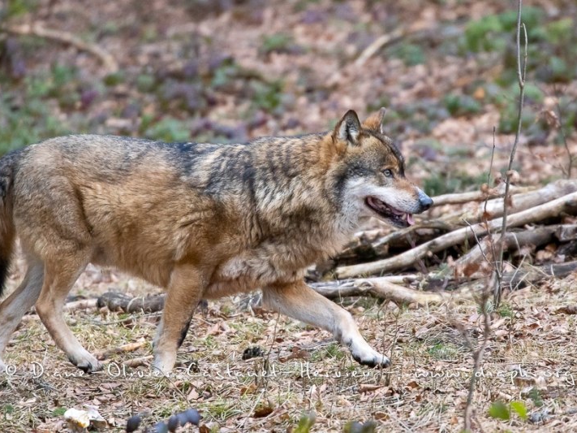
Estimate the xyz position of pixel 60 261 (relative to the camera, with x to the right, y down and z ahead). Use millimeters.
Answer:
(-2005, 400, 14047)

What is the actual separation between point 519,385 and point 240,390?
2178 millimetres

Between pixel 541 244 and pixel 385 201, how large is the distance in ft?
13.3

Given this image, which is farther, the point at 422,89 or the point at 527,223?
the point at 422,89

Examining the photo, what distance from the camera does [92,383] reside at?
44.5 ft

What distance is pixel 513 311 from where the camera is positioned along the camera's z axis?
14843 mm

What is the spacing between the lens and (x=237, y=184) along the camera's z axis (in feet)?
45.7

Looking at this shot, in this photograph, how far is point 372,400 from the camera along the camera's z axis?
11750 millimetres

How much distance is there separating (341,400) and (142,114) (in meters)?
22.1

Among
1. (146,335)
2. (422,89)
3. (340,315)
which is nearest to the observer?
(340,315)

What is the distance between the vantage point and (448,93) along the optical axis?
33.2m

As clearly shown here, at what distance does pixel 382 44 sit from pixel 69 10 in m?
10.8

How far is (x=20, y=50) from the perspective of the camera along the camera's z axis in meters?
38.7

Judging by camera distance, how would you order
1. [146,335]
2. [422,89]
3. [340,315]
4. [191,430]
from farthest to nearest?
[422,89] > [146,335] > [340,315] > [191,430]

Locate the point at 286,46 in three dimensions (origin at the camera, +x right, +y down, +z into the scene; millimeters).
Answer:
(-62, -4290, 40406)

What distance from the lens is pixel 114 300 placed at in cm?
1736

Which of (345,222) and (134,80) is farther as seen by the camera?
(134,80)

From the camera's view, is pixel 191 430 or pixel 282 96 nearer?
pixel 191 430

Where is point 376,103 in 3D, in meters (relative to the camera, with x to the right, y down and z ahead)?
(1.82, -2.34, 33.16)

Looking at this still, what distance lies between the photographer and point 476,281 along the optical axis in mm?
15375

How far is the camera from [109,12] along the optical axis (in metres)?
46.1

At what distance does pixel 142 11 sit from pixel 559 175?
26345 millimetres

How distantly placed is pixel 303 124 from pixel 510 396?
20.8m
